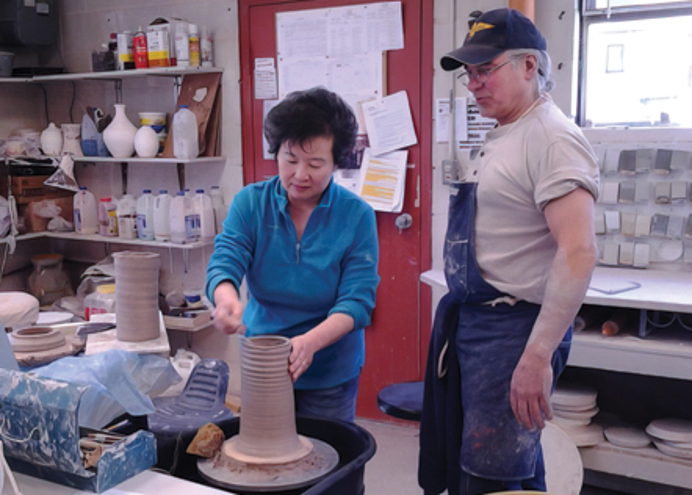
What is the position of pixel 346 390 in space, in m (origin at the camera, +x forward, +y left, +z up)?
(2.21, 0.00, -0.40)

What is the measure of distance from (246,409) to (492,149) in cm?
90

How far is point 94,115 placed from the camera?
4562 mm

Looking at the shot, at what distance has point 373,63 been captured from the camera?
3.94 m

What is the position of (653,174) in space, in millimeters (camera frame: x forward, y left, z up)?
(3456, -1312, 309)

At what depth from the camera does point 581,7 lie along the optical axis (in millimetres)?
3616

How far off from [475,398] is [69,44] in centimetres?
381

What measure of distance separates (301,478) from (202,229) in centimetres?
273

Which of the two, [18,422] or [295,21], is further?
[295,21]

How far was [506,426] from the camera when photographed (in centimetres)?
202

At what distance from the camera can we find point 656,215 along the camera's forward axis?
3.47 m

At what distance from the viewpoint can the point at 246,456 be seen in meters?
1.80

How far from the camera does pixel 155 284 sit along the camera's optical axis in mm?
2678

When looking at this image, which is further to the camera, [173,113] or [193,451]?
[173,113]

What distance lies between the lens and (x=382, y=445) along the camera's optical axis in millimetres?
3886

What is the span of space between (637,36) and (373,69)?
1.21 meters

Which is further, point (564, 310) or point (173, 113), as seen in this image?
point (173, 113)

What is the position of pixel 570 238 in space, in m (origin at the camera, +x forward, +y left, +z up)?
(1.84, -0.51, 0.02)

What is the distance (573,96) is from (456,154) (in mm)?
585

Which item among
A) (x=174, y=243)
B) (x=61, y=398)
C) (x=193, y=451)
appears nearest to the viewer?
(x=61, y=398)

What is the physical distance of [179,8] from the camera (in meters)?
4.42

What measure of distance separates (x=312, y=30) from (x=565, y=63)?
1275 millimetres

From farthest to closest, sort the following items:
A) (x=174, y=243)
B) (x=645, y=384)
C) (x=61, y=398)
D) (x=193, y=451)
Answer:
(x=174, y=243), (x=645, y=384), (x=193, y=451), (x=61, y=398)
